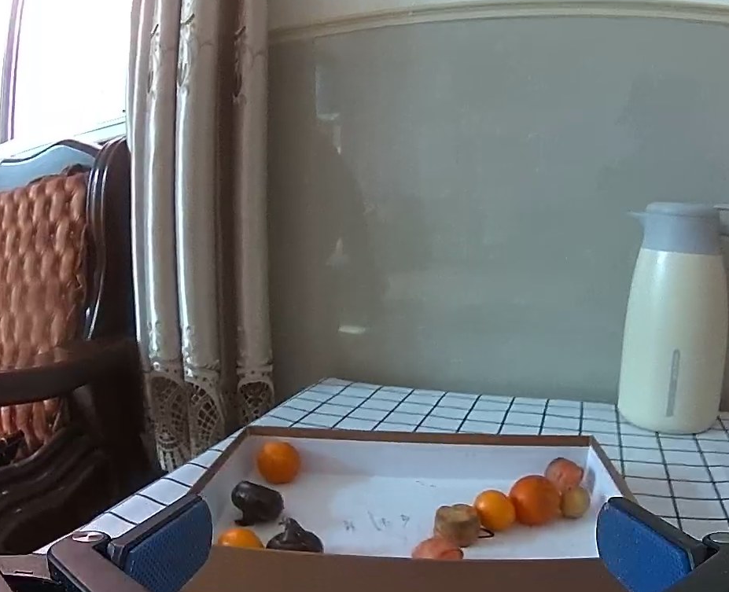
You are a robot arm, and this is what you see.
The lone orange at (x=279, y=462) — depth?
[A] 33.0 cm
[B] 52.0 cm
B
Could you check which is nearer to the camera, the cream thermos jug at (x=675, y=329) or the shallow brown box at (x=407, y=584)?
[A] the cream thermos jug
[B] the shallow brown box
B
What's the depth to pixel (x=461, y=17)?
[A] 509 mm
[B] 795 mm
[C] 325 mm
B
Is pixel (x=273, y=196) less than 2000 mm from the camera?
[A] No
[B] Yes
B
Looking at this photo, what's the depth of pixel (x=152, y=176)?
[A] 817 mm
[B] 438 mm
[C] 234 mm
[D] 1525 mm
A
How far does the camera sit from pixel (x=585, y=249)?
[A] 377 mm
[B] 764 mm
B
